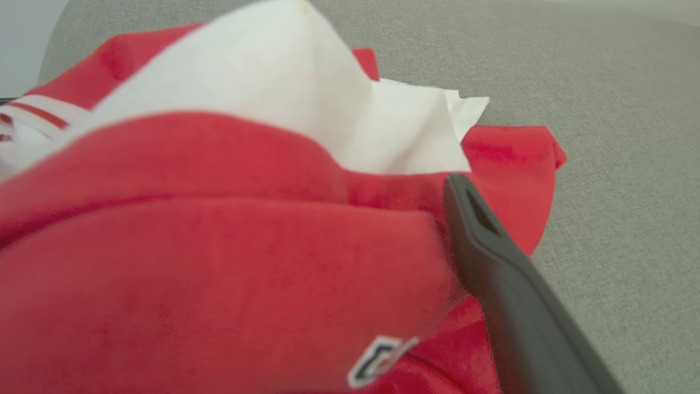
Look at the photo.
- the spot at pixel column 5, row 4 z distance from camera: 41.6 centimetres.
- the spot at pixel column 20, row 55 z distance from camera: 48.6 centimetres.
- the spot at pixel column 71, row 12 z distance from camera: 21.3 centimetres.
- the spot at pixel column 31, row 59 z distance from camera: 49.6 centimetres.
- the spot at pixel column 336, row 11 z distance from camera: 22.4 centimetres.
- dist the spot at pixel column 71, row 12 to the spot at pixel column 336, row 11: 15.8 centimetres.
